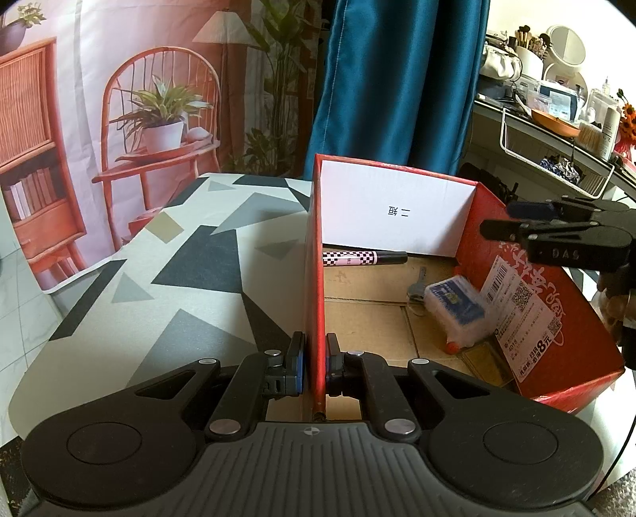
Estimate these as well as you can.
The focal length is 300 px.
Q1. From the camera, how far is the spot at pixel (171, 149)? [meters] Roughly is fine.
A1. Depth: 0.82 m.

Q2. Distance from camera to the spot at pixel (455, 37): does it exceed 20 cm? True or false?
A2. true

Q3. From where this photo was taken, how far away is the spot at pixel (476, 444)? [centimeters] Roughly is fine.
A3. The spot at pixel (476, 444) sits about 5 cm away.

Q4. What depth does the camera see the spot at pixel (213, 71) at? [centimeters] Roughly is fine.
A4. The spot at pixel (213, 71) sits about 78 cm away.

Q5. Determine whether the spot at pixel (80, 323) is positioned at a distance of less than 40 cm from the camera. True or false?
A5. true

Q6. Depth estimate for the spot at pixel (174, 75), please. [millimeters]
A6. It's roughly 687 mm from the lens.

